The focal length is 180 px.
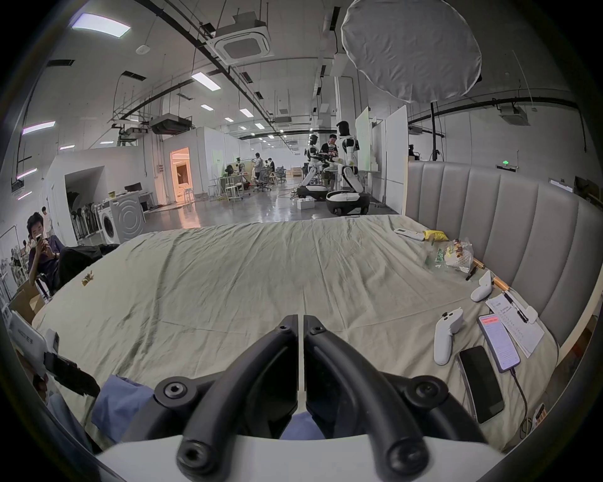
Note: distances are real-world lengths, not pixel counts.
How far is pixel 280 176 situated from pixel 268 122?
2529mm

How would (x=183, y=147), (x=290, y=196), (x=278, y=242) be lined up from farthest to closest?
(x=183, y=147) > (x=290, y=196) > (x=278, y=242)

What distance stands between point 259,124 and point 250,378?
26.779 ft

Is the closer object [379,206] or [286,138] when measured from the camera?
[379,206]

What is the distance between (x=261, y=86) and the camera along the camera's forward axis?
4972 millimetres

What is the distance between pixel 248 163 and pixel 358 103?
14.875ft

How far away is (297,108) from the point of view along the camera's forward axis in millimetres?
6089

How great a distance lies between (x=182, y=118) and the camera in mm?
4772

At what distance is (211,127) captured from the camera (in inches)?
232.33

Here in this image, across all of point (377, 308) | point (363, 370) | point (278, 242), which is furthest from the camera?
point (278, 242)

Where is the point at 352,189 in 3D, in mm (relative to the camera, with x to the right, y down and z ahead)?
(883, -911, 2963)

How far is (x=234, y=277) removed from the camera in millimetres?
507

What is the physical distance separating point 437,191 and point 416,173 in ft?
0.71

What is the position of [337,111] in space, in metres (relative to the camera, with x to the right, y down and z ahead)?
(1.218, -4.385, 4.934)

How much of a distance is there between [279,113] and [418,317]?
820.3cm

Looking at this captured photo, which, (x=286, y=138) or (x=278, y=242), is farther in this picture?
(x=286, y=138)

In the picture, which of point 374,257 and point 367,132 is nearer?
point 374,257

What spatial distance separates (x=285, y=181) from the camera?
6407 millimetres

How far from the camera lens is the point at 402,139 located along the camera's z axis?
7.077ft

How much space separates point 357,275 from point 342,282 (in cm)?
5.9

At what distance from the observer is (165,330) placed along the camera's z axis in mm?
297

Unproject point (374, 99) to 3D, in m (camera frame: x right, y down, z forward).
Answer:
(2.589, -5.038, 4.691)

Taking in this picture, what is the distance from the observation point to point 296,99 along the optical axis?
589.4 cm
